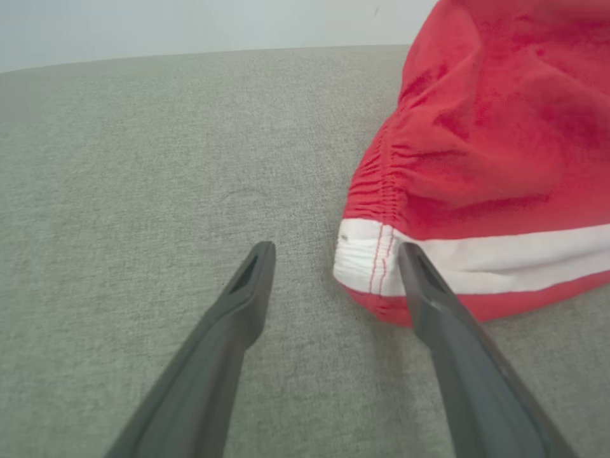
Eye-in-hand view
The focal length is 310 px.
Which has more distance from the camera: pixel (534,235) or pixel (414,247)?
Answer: pixel (534,235)
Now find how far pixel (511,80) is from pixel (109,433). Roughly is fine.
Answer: 21 cm
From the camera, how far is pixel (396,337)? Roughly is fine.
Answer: 12 cm
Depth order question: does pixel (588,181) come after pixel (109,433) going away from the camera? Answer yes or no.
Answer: yes
